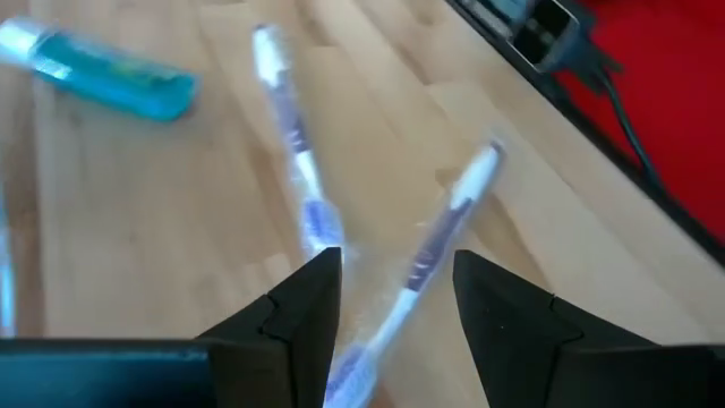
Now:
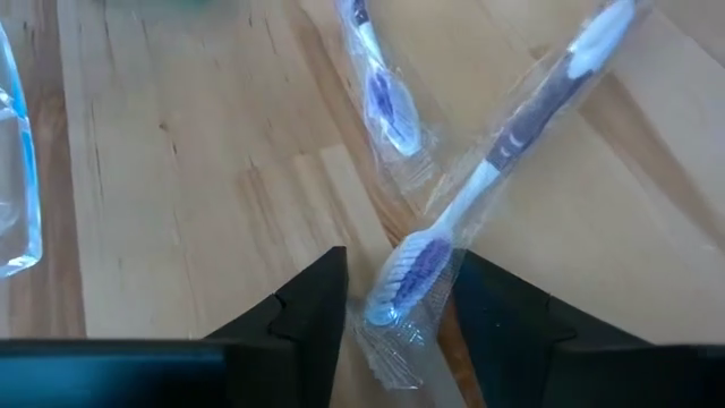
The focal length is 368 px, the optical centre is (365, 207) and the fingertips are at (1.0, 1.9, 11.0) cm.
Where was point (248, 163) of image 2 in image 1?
[204, 272]
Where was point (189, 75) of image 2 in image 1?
[157, 193]
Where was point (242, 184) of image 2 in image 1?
[199, 289]
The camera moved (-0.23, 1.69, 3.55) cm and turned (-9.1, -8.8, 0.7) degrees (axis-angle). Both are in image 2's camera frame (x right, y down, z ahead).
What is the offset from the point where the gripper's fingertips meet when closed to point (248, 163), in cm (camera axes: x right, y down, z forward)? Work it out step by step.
Match in image 1: (204, 272)
Lens distortion: small
Corrected for the turn = (204, 272) rotated by (9.1, 8.8, -0.7) degrees = (270, 212)
Disparity in y = 212 − 163 = 49 px
Pixels from centre = 212 − 207 = 5 px
Depth = (focal length × move down − pixels from centre × move ahead) ÷ disparity = (368 × 1.69 − 5 × 3.55) ÷ 49 = (621.92 − 17.75) ÷ 49 = 604.17 ÷ 49 = 12.3 cm
Right of the camera = (x − centre x) × depth ÷ focal length = (248 − 365) × 12.3 ÷ 368 = -3.9 cm
Down from the camera = (y − centre y) × depth ÷ focal length = (163 − 207) × 12.3 ÷ 368 = -1.5 cm
Offset = (right, down, depth) − fingertips = (-3.9, -1.5, 12.3) − (1.0, 1.9, 11.0) = (-4.9, -3.4, 1.3) cm
Would closing now pinch that exact spot? no
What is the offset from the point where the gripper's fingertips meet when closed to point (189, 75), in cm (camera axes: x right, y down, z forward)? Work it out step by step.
Match in image 1: (157, 193)
Lens distortion: small
Corrected for the turn = (157, 193) rotated by (9.1, 8.8, -0.7) degrees = (223, 139)
Disparity in y = 139 − 75 = 64 px
Pixels from centre = 139 − 207 = -68 px
Depth = (focal length × move down − pixels from centre × move ahead) ÷ disparity = (368 × 1.69 − (-68) × 3.55) ÷ 64 = (621.92 − (-241.4)) ÷ 64 = 863.32 ÷ 64 = 13.5 cm
Right of the camera = (x − centre x) × depth ÷ focal length = (189 − 365) × 13.5 ÷ 368 = -6.5 cm
Down from the camera = (y − centre y) × depth ÷ focal length = (75 − 207) × 13.5 ÷ 368 = -4.8 cm
Offset = (right, down, depth) − fingertips = (-6.5, -4.8, 13.5) − (1.0, 1.9, 11.0) = (-7.5, -6.7, 2.5) cm
Would closing now pinch that exact spot? no
